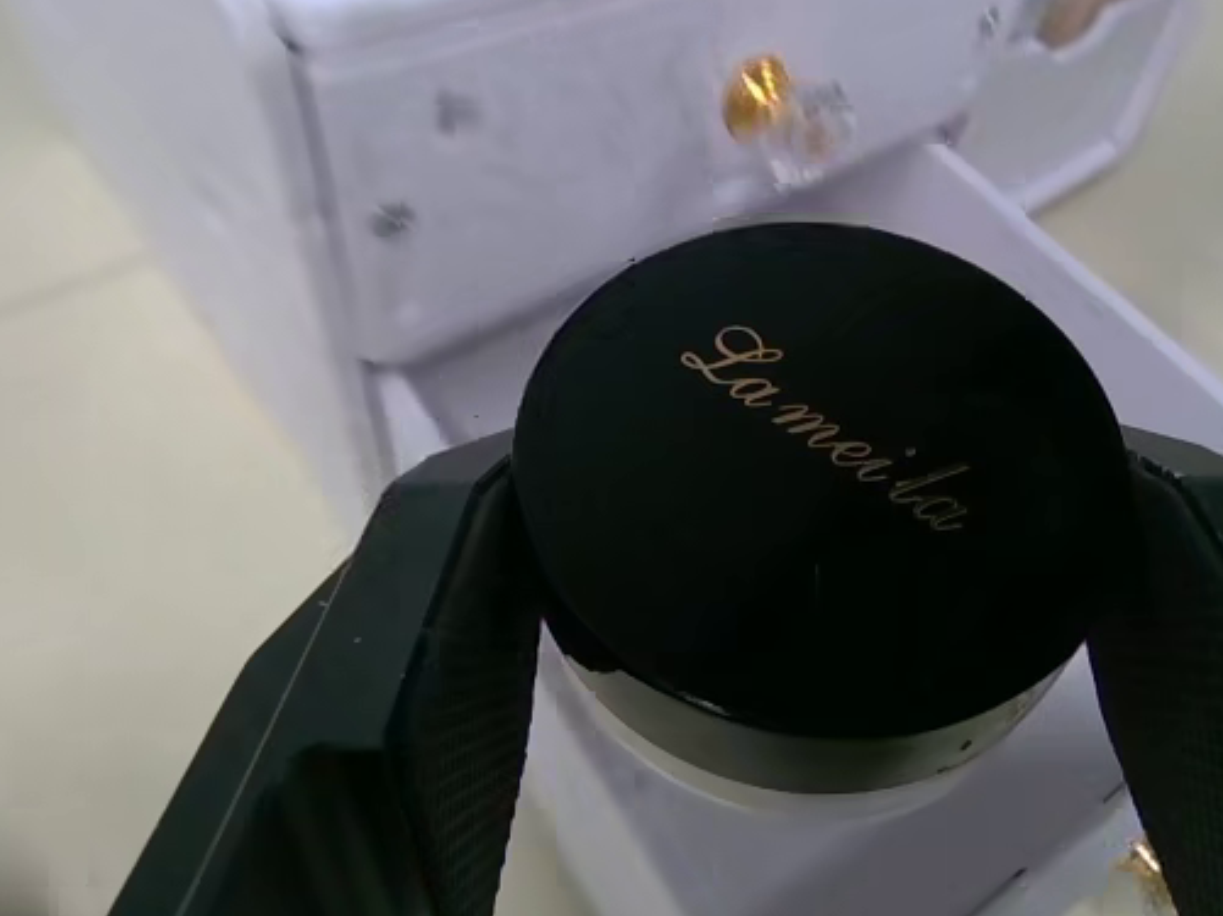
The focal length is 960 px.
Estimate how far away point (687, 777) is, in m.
0.08
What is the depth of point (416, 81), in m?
0.13
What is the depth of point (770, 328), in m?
0.09
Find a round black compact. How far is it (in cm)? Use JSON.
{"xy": [818, 465], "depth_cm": 7.8}
